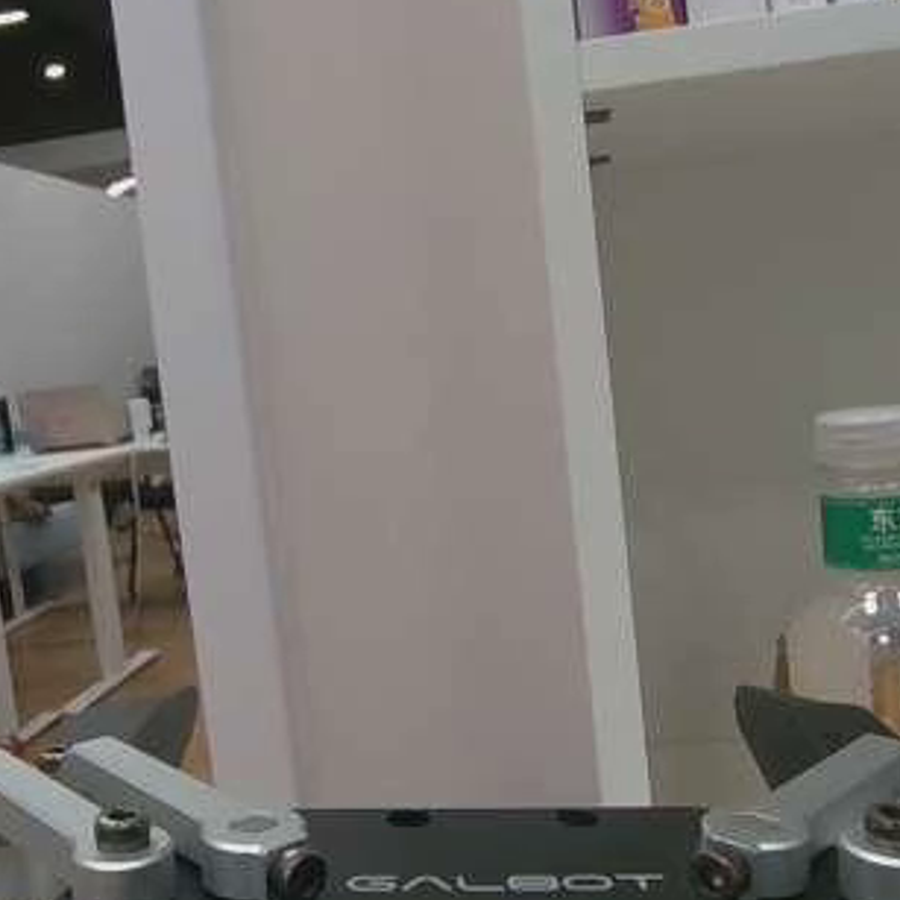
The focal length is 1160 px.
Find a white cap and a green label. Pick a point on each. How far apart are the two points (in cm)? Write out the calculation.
White cap: at (857, 441), depth ≈ 41.9 cm
Green label: at (869, 532), depth ≈ 41.9 cm
Gap in the image plane ≈ 3.3 cm
Depth gap = 41.9 - 41.9 = 0.0 cm
Total distance = √(gap in the image plane² + depth gap²) = √(3.3² + 0.0²) = 3.3 cm
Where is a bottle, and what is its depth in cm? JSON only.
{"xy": [883, 640], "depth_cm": 41.3}
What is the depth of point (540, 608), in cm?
67.7
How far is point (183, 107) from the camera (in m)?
0.67
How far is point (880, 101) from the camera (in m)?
0.49
